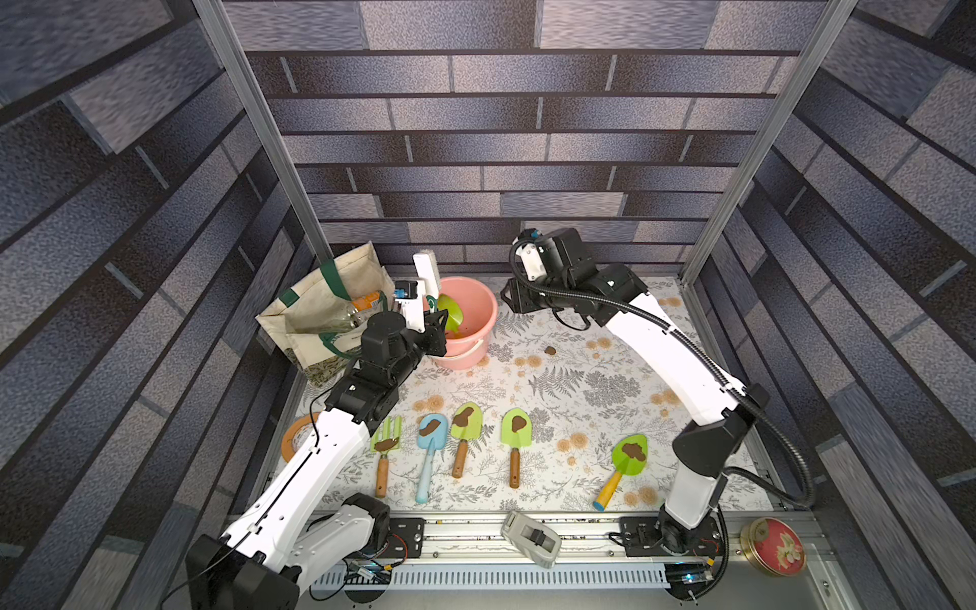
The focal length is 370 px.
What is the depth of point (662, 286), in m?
1.208
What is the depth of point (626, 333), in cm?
50.2
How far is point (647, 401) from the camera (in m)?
0.950
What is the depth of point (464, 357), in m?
0.873
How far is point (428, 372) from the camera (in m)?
1.008
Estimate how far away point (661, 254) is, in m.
1.220
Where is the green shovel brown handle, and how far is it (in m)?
(516, 425), 0.909 m
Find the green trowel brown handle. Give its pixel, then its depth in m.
(466, 423), 0.911 m
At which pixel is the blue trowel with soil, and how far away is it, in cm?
(432, 430), 89.4 cm
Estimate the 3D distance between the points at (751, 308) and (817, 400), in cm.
27.3
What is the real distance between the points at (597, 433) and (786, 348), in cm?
47.6
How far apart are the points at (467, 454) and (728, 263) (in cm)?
90.4
